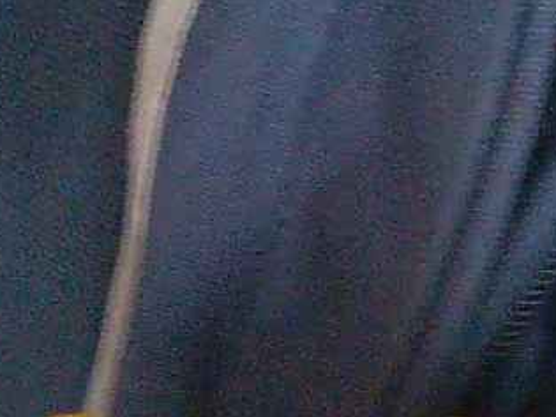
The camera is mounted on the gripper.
<question>Report the depth value at the spot at x=25, y=94.</question>
<answer>0.133 metres</answer>
<question>Which object has the greater depth, the spot at x=67, y=348 or the spot at x=514, y=191?</question>
<answer>the spot at x=67, y=348</answer>
<question>Between the spot at x=270, y=221 and the spot at x=112, y=242, which is at greater depth?</question>
<answer>the spot at x=112, y=242</answer>
<question>Give me the depth of the spot at x=198, y=129.</question>
<answer>0.103 metres</answer>
